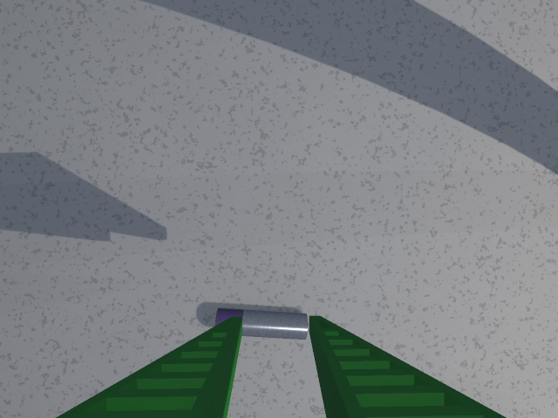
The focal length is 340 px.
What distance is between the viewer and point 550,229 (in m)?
0.265

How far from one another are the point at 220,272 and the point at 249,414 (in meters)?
0.110

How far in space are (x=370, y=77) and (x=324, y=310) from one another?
178 millimetres

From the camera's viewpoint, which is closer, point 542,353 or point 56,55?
point 56,55

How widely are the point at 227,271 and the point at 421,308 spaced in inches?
5.91

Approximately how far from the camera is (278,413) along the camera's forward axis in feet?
0.856

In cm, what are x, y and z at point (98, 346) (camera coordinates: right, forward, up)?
(-13.3, 25.4, -10.2)

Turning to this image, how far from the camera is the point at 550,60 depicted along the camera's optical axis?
26.1 cm

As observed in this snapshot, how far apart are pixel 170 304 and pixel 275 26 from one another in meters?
0.219

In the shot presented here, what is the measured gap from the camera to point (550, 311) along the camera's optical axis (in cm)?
26.7

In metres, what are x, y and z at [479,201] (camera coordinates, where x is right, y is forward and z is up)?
(0.152, 0.262, 0.006)

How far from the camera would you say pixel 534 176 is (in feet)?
0.862

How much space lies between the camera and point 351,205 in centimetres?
25.8

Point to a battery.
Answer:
(268, 323)

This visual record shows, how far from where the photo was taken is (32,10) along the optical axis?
245 millimetres

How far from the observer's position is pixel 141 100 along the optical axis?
0.250 m
